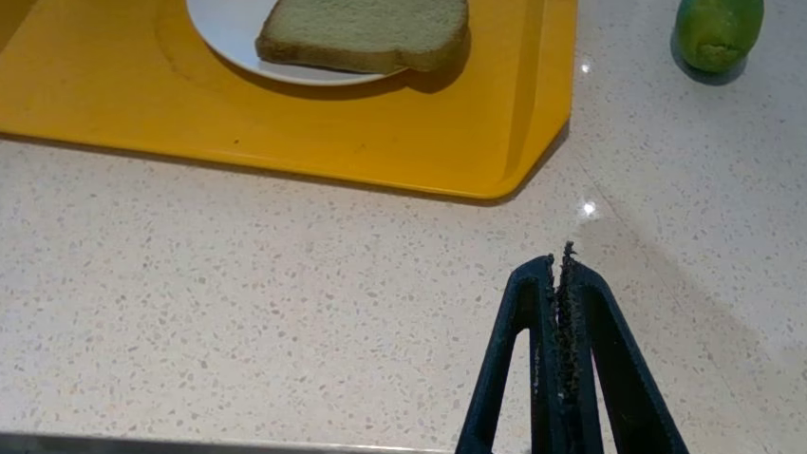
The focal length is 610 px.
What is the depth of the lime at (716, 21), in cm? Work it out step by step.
Physical span ~ 6.2 cm
Edge pixels: (678, 9), (758, 35)
Apparent span = sqrt((758 - 678)**2 + (35 - 9)**2) = 84 px
Depth = focal length * physical span / apparent span = 610 * 6.2 / 84 = 45.0 cm
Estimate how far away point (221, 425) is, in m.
0.322
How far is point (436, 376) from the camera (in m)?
0.346
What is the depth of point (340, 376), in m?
0.340
